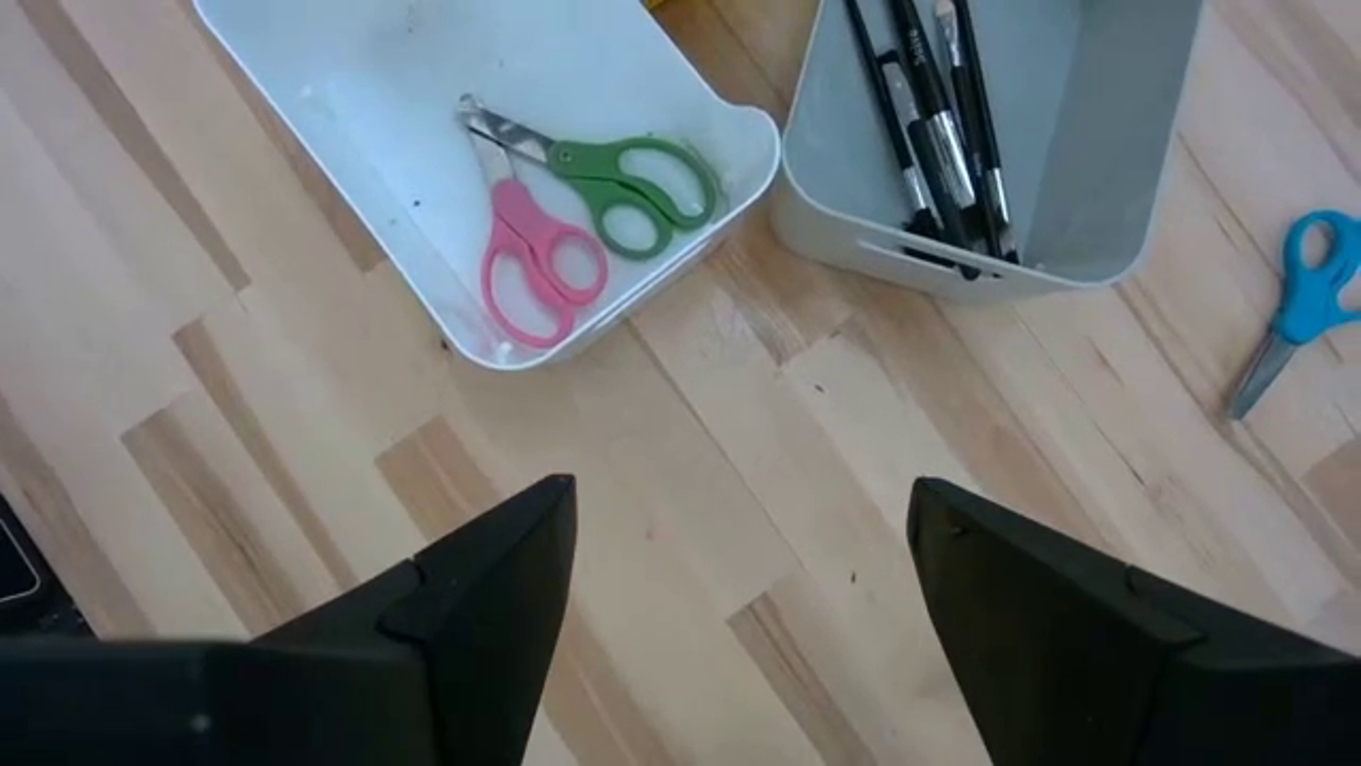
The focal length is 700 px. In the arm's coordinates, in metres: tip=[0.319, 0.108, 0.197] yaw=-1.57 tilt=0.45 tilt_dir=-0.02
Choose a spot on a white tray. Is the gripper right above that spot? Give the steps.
White tray: at (362, 67)
Going straight down, the gripper lands at: (700, 470)
Error right in the picture: about -0.159 m
Error up in the picture: about 0.187 m
Picture right, in the arm's axes = (cos(yaw), sin(yaw)) = (cos(-1.57), sin(-1.57)) = (0.001, -1.000)
Picture up, in the arm's axes = (-sin(yaw), cos(yaw)) = (1.000, 0.001)
Move = error right * picture right + error up * picture up = -0.159 * (0.001, -1.000) + 0.187 * (1.000, 0.001) = (0.187, 0.159) m
New position = tip + move = (0.319, 0.108) + (0.187, 0.159) = (0.506, 0.267) m
Length of the move = sqrt(0.187^2 + 0.159^2) = 0.245 m
Lined up (within 0.02 m)? 0.245 >= 0.02, so no
